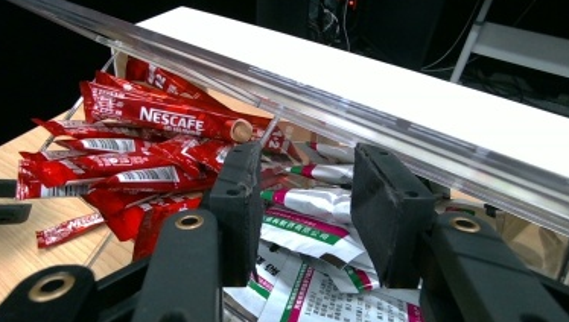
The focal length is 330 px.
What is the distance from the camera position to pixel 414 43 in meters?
1.52

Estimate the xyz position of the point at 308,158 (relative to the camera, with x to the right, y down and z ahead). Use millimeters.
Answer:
(14, -1, 197)

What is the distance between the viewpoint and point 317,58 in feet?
0.64

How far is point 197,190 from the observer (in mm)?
194

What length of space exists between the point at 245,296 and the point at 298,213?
0.159ft

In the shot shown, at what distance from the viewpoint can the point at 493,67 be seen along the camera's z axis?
1.87 metres

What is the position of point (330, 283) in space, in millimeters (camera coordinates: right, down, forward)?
(22, 58, 158)

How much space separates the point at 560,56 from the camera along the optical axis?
1418mm

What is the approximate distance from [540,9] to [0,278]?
2.03 metres

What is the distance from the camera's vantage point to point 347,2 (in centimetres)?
174.5

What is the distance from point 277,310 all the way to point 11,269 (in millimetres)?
383

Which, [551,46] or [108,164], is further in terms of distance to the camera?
[551,46]

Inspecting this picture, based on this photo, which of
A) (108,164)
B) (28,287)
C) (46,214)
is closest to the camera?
(28,287)

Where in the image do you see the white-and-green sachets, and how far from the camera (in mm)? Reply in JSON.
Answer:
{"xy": [317, 231], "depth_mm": 151}

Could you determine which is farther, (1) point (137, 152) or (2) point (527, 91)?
(2) point (527, 91)

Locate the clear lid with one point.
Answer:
[384, 126]

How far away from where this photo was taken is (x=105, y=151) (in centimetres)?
18.8

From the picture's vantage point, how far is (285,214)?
17.0 cm

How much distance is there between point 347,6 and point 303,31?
0.36m
